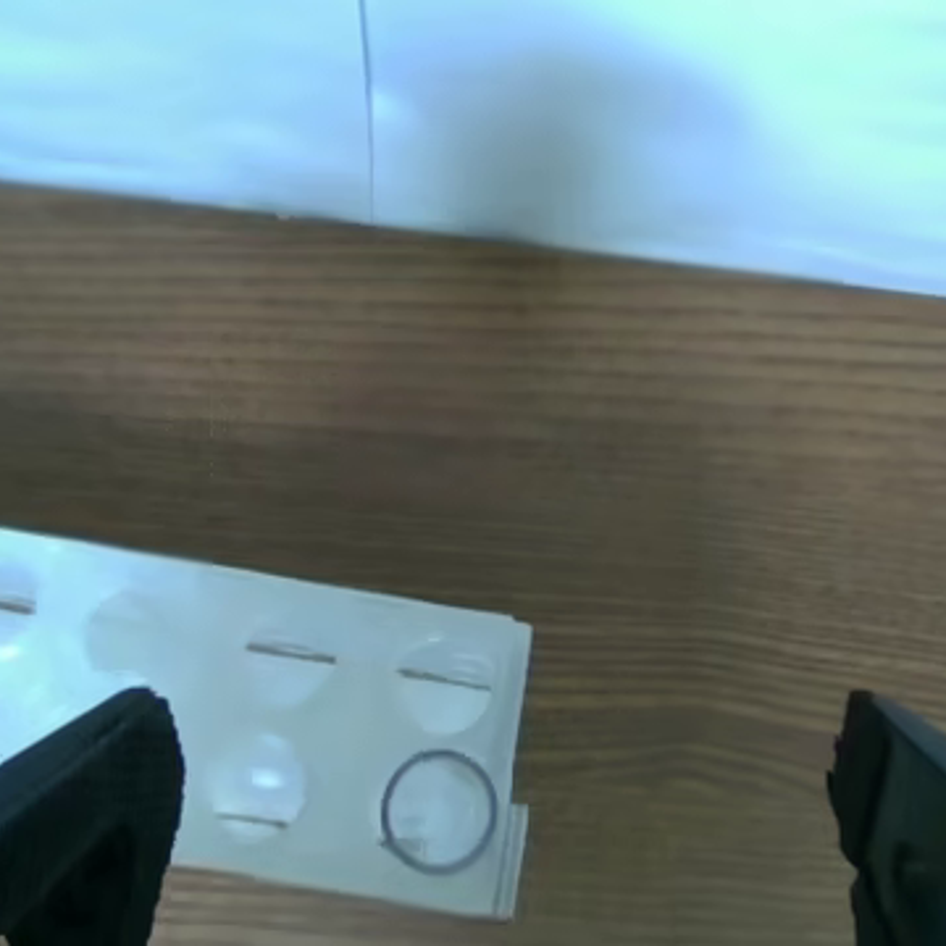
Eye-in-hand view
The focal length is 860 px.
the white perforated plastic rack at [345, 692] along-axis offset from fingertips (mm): 48
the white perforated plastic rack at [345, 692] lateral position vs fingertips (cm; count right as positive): -3.5
